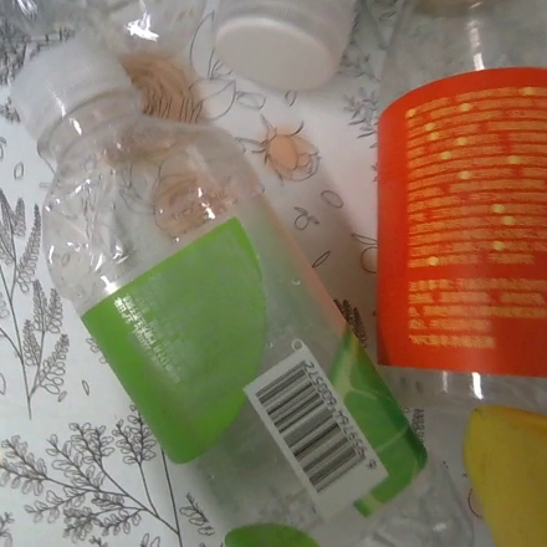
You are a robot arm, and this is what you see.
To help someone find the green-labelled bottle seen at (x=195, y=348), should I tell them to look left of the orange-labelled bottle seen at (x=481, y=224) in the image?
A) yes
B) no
A
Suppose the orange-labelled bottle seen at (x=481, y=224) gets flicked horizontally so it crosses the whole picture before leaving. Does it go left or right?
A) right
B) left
B
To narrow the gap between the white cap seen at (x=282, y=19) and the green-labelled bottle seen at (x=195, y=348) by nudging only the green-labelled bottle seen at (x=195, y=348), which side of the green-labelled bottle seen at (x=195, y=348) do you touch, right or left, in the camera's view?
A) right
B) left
B
